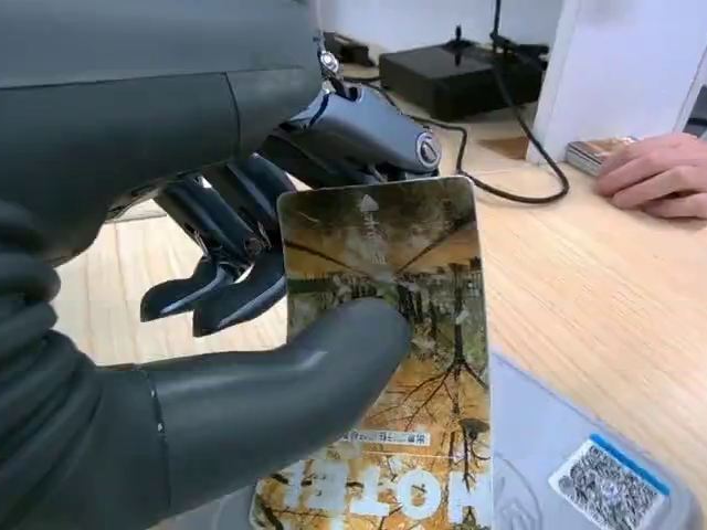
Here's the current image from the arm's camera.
How far do you reckon the spot at (497,286) is from the spot at (572,69), in centimeters? No need to be exact.
22 cm
Say whether the blue-edged QR sticker is located less than 30 cm from the camera that shot this.
yep
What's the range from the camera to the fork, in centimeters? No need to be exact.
This image doesn't seem to have a fork in it.
